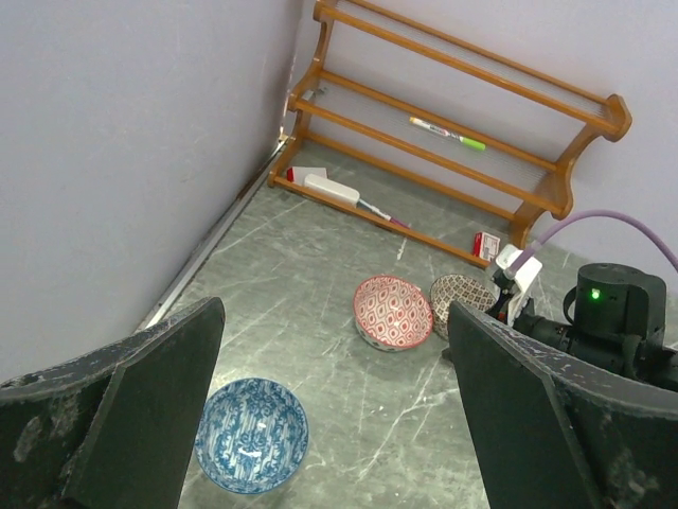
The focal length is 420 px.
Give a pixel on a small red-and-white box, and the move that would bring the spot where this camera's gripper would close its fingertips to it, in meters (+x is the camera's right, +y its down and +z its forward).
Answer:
(487,247), offset (0.280, -0.037, 0.626)

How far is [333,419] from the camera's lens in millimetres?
522

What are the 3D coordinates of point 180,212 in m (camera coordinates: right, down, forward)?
(-0.205, -0.058, 0.539)

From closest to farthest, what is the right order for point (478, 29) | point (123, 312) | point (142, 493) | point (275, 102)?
point (142, 493)
point (123, 312)
point (478, 29)
point (275, 102)

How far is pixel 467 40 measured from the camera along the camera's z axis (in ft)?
2.20

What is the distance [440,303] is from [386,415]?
8.03 inches

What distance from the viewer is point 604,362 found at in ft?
1.32

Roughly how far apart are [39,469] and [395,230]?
2.347 feet

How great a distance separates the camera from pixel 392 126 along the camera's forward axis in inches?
30.97

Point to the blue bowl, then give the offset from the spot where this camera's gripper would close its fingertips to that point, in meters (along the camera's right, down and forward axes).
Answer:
(252, 435), offset (-0.099, 0.186, 0.327)

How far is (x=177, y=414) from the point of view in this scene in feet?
0.37

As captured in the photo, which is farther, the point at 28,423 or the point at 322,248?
the point at 322,248

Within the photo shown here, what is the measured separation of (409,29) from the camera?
66.1cm

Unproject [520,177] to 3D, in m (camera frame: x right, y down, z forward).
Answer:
(0.349, -0.152, 0.788)

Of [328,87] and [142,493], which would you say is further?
[328,87]

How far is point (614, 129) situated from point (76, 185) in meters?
0.69

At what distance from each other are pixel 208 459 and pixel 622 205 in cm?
82.1

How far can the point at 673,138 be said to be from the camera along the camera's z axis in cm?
67.6

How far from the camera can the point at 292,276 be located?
64.6 centimetres
